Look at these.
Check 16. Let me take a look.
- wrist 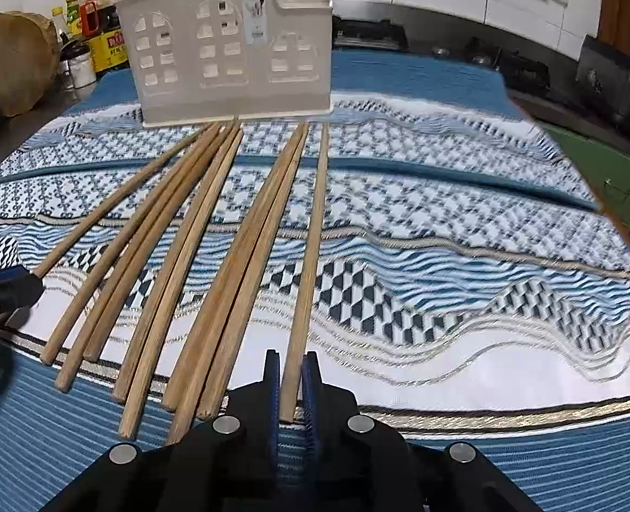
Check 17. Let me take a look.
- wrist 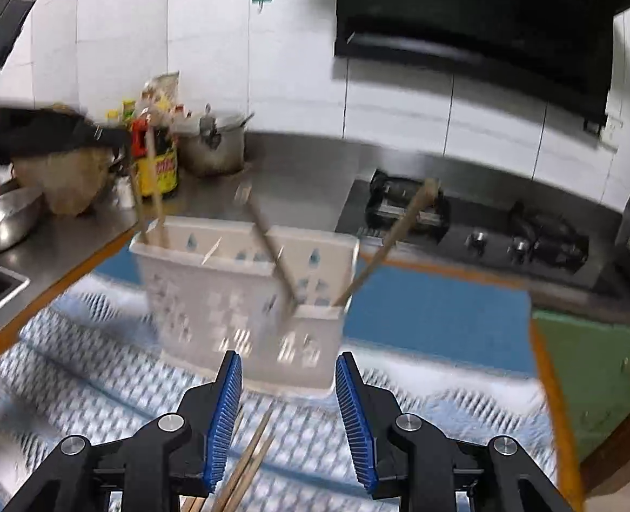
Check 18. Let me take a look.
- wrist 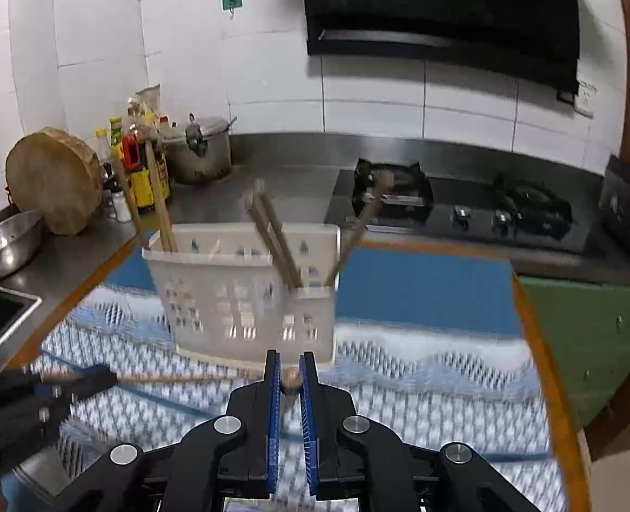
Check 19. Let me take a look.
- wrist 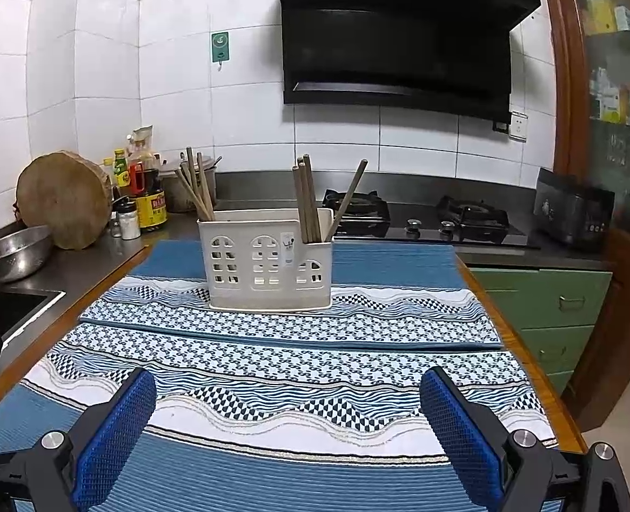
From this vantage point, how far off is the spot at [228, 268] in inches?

19 in

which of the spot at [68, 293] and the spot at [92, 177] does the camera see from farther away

the spot at [92, 177]

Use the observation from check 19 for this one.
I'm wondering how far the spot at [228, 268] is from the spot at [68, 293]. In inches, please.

16 in

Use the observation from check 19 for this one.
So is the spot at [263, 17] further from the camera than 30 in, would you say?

yes

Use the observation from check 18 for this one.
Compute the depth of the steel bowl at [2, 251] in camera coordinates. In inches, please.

21 in

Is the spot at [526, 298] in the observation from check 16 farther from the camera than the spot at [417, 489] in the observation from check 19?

no

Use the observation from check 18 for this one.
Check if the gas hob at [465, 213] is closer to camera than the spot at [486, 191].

yes

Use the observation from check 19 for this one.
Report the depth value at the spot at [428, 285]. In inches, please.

23 in

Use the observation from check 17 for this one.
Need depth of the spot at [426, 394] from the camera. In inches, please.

12 in

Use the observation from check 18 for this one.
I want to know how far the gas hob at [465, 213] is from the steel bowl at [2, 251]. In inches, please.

43 in

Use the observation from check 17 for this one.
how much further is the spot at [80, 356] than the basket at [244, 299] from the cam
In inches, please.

2 in

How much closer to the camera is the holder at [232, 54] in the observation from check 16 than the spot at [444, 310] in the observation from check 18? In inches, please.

7 in

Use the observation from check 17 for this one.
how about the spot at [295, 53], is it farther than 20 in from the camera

yes

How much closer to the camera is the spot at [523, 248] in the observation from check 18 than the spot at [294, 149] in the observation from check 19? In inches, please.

24 in

